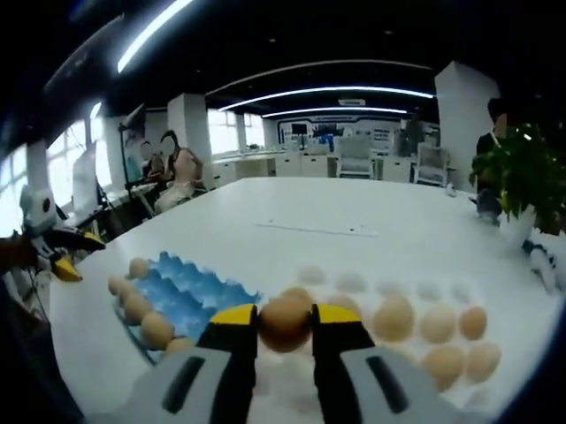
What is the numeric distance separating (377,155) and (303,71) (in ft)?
8.80

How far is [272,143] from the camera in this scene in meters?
6.23

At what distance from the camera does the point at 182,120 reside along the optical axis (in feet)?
10.89

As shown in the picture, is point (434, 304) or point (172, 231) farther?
point (172, 231)

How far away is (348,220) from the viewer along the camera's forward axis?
447 mm

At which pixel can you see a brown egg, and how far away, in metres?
(285, 324), 0.096 metres

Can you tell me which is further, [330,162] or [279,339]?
[330,162]

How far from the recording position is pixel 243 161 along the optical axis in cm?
321.1

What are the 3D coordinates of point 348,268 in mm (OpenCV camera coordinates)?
(100, 81, 278)

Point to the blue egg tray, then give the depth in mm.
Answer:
[190, 297], 196 mm

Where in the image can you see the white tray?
[389,289]

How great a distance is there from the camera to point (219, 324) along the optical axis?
74 mm

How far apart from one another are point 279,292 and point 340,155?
7.878ft

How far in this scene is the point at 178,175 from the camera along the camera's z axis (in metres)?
1.85

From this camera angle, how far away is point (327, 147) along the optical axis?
8.536 feet

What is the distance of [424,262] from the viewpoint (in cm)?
25.5

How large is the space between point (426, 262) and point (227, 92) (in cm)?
541.4

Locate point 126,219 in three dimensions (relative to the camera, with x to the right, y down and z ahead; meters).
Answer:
(-1.773, 0.012, 1.499)

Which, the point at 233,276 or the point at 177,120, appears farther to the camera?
the point at 177,120

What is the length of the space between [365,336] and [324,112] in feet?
23.12
